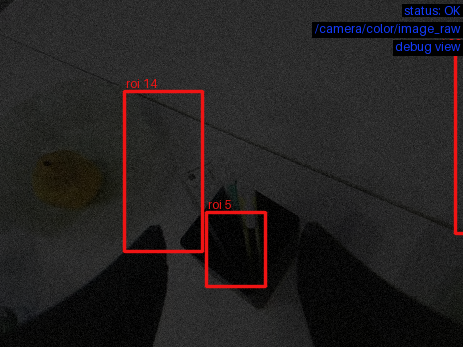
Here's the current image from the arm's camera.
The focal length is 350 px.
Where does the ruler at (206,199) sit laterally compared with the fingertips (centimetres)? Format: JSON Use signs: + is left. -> {"left_cm": 1.7}
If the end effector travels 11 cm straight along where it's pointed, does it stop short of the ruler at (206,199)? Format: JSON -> {"value": true}
